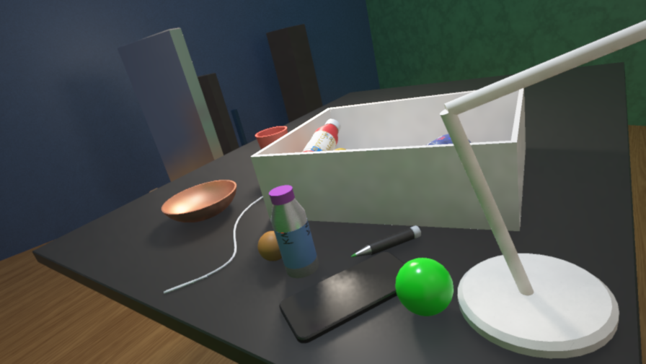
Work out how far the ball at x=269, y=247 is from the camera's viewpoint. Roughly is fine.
approx. 52 cm
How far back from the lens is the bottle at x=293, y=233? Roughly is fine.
approx. 47 cm
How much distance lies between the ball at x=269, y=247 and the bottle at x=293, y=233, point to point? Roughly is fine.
approx. 7 cm
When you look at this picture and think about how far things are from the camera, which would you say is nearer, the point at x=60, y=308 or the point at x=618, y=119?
the point at x=618, y=119
